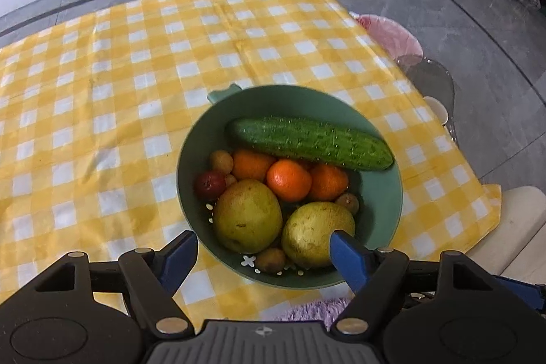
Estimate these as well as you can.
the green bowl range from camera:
0.281 m
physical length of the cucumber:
0.157 m
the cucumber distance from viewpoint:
0.268 m
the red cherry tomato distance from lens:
0.270 m
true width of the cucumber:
0.035 m
